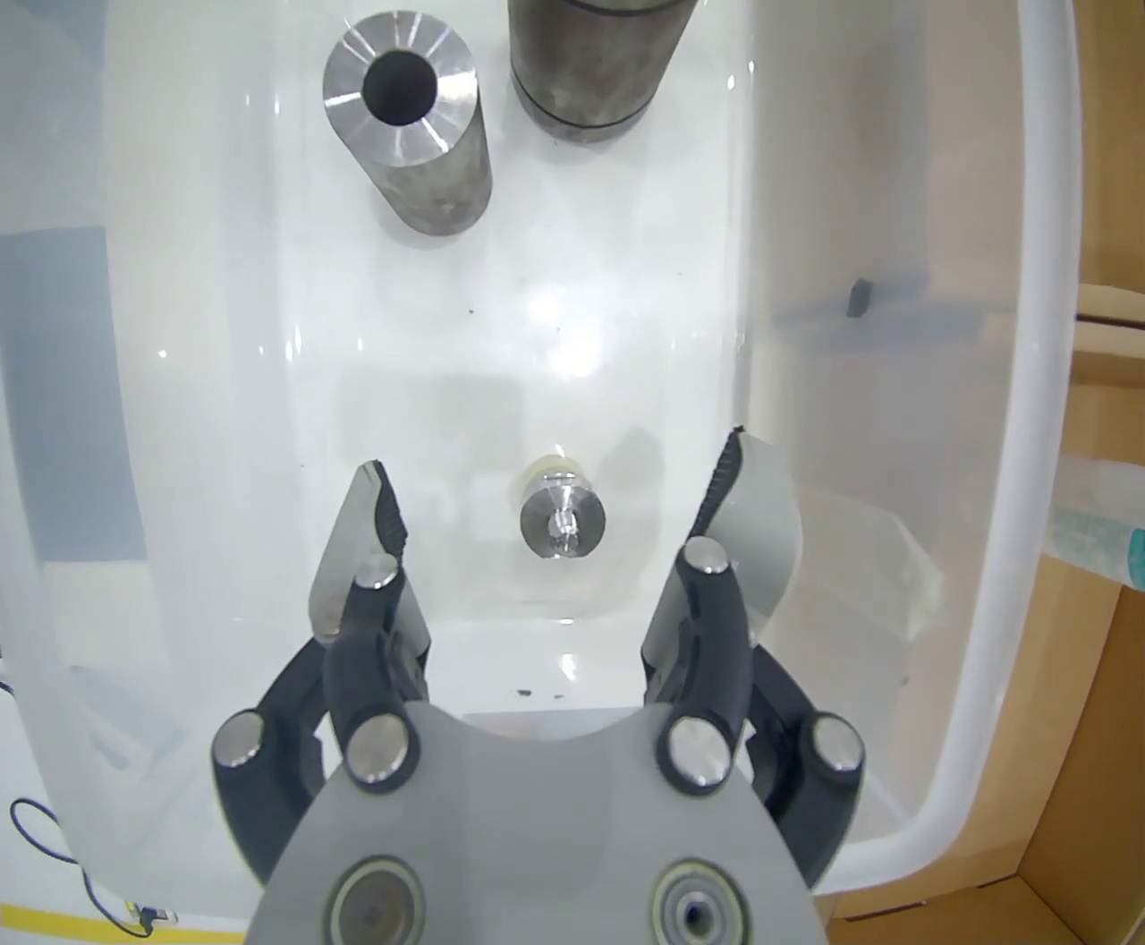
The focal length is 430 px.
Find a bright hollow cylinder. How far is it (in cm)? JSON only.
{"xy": [413, 136], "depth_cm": 10.0}
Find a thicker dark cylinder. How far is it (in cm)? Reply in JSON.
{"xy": [592, 63], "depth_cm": 10.8}
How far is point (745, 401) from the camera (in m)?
0.164
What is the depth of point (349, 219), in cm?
14.7
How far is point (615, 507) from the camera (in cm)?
17.0
